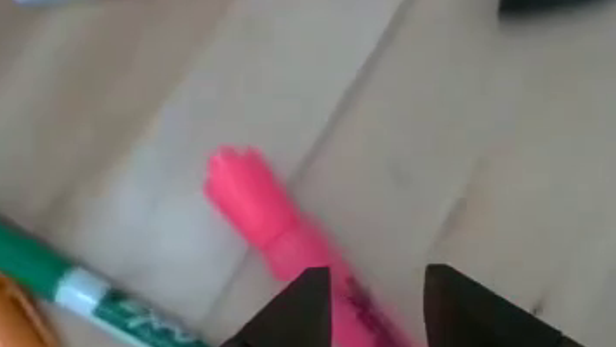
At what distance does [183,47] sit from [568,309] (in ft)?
0.442

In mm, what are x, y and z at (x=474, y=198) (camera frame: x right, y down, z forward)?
(48, 7, 159)

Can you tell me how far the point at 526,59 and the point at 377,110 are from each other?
48 mm

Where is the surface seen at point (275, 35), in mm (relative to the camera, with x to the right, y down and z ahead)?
(-10, -41, 171)

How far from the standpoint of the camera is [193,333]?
0.154 m

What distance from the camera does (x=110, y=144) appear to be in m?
0.167

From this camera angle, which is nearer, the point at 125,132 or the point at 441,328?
the point at 441,328

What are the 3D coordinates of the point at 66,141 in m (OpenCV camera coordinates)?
(-0.070, -0.009, 0.167)

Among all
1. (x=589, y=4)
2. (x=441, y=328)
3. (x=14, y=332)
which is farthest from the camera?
(x=589, y=4)

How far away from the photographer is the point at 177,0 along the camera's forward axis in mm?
175

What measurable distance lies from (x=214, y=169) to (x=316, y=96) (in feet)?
0.127

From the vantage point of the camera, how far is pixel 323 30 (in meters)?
0.171

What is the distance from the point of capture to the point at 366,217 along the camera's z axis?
0.159 meters

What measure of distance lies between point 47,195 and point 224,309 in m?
0.061

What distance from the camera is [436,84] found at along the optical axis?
0.546 feet

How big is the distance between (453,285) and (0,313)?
121 mm

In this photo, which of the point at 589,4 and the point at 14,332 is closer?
the point at 14,332

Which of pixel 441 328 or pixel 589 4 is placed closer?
pixel 441 328

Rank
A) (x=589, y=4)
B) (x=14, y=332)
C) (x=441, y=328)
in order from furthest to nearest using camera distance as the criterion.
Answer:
(x=589, y=4) → (x=14, y=332) → (x=441, y=328)

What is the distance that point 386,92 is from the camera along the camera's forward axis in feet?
0.546

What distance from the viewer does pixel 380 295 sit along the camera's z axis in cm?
15.5

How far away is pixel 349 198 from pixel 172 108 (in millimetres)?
58

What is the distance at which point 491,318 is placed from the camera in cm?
7.9
